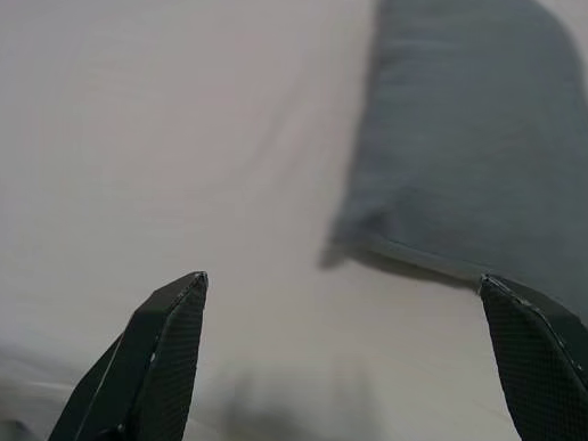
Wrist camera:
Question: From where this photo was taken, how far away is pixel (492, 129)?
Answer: It's about 32.8 centimeters away.

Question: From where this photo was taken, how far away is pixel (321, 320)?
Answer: It's about 33.9 centimeters away.

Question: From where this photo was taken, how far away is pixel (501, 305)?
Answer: It's about 9.9 centimeters away.

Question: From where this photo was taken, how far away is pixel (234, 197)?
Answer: It's about 40.5 centimeters away.

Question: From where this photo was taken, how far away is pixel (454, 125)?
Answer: It's about 32.3 centimeters away.

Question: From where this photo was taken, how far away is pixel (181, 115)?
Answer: It's about 47.0 centimeters away.

